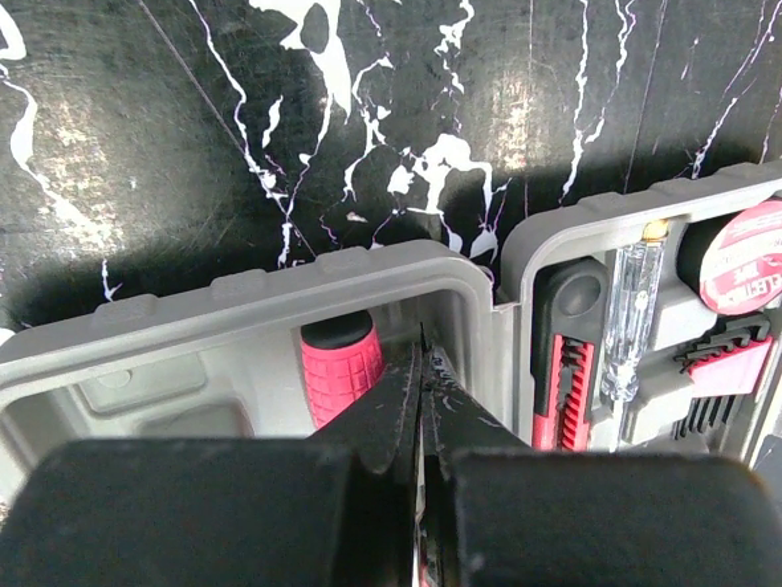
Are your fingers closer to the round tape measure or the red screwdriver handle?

the red screwdriver handle

